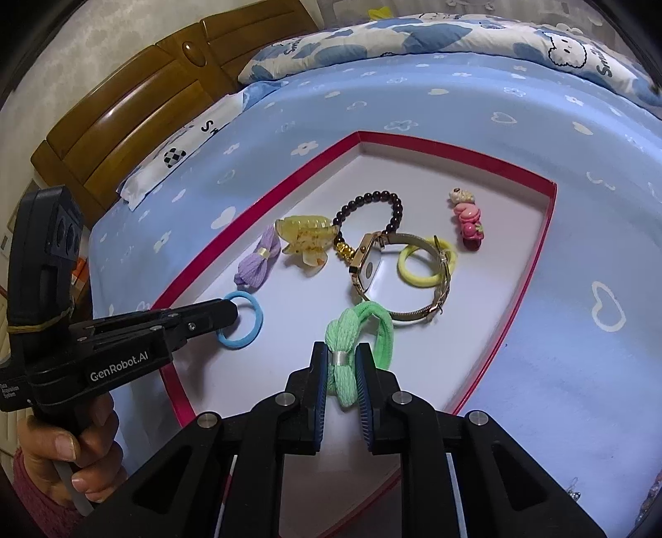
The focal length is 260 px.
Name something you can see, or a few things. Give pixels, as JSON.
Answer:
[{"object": "green bow hair tie", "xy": [352, 338]}]

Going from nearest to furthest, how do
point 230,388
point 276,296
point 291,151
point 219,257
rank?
point 230,388, point 276,296, point 219,257, point 291,151

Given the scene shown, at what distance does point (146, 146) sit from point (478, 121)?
1200 millimetres

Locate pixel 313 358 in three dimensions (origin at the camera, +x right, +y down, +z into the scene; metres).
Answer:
(-0.009, 0.032, 0.107)

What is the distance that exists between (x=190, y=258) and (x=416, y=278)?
24.0cm

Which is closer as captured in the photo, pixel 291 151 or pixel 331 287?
pixel 331 287

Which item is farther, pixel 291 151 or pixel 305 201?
pixel 291 151

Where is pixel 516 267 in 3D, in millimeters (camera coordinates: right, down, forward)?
(116, -10, 132)

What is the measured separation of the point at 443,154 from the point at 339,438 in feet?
0.764

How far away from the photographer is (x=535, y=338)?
4.20 inches

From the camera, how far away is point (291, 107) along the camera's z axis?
49.1cm

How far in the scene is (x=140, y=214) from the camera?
480mm

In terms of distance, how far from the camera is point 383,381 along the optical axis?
0.090 m

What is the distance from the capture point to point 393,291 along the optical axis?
0.507ft

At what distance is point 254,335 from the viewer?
0.166m

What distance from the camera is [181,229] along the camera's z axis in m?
0.313

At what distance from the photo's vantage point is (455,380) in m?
0.113

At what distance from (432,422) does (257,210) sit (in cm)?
21.3
